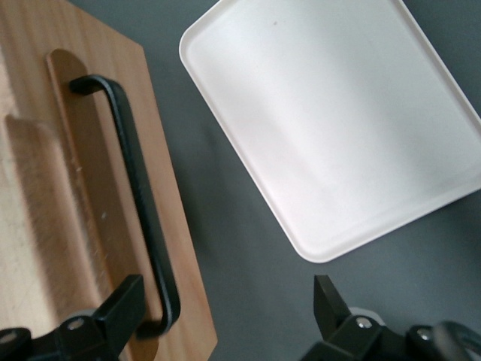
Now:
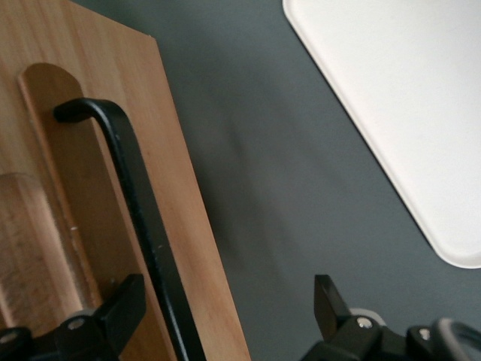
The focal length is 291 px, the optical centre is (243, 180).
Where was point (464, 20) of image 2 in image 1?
[303, 73]
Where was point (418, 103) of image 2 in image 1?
[278, 131]
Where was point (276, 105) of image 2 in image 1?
[177, 130]
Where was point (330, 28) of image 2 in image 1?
[214, 72]
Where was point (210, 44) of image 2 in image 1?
hidden
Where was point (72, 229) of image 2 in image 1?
moved
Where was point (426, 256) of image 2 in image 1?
[292, 254]
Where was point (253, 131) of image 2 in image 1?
hidden
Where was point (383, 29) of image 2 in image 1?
[251, 75]
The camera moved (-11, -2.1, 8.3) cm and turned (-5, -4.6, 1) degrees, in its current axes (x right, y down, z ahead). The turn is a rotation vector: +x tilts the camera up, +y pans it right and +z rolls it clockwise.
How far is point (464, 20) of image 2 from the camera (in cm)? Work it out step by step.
In image 1: (303, 73)
Lens distortion: small
With the camera's turn undone = (303, 73) rotated by (5, 4.6, -1) degrees = (328, 39)
Shift in x = 328 - 464 = -136 px
Pixels from centre = 328 - 243 = 85 px
Depth = (focal length * move right - pixels from centre * move ahead) / shift = (291 * (-11) - 85 * 8.3) / (-136) = (-3201 - 705.5) / (-136) = -3906.5 / (-136) = 28.7 cm
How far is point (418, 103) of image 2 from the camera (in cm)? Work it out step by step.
In image 1: (278, 131)
Lens distortion: small
With the camera's turn undone = (278, 131) rotated by (5, 4.6, -1) degrees = (302, 103)
Shift in x = 302 - 418 = -116 px
Pixels from centre = 302 - 243 = 59 px
Depth = (focal length * move right - pixels from centre * move ahead) / shift = (291 * (-11) - 59 * 8.3) / (-116) = (-3201 - 489.7) / (-116) = -3690.7 / (-116) = 31.8 cm
